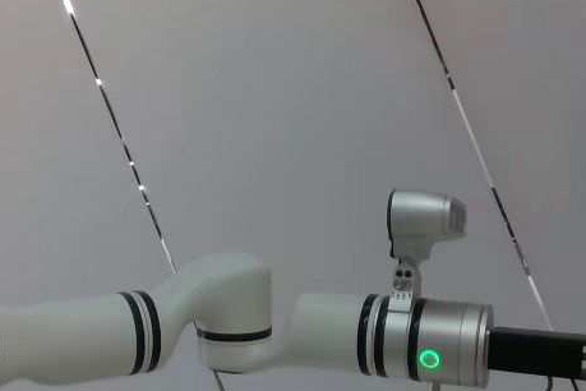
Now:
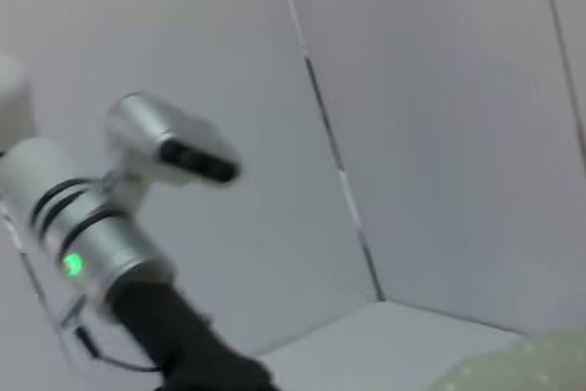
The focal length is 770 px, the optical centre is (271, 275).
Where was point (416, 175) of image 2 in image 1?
out of view
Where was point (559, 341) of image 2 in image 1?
out of view
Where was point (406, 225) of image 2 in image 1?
out of view
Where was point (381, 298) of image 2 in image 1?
out of view
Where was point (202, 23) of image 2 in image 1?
[377, 143]
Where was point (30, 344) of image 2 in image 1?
out of view
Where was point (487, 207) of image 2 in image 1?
out of view
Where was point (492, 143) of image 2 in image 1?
out of view
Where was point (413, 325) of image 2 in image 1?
out of view
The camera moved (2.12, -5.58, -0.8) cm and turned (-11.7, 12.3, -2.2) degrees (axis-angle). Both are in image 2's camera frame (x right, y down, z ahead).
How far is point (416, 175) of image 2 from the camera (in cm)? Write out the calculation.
In image 1: out of view, so can't triangulate
Depth ≈ 84.9 cm
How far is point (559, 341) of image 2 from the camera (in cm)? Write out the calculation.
In image 1: out of view, so can't triangulate
Depth ≈ 63.3 cm
